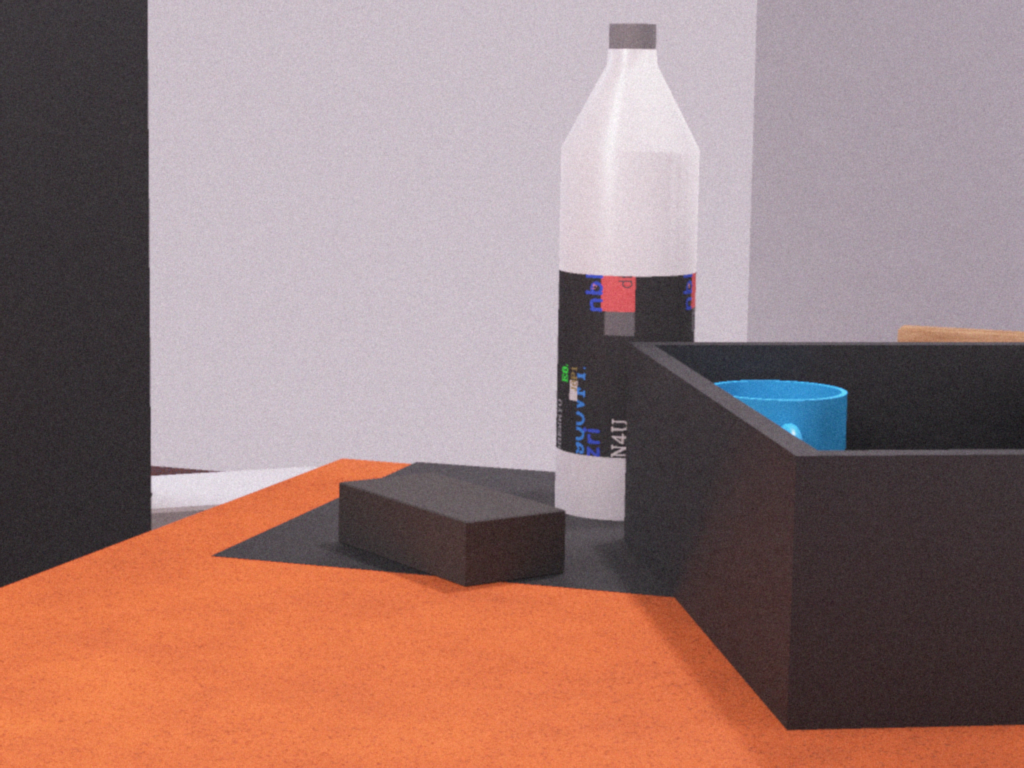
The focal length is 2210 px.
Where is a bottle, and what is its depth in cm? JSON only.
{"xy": [619, 261], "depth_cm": 137.7}
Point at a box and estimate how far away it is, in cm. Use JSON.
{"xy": [452, 528], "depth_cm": 121.6}
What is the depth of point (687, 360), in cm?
132.3
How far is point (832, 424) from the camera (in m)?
1.250
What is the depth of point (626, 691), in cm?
101.1
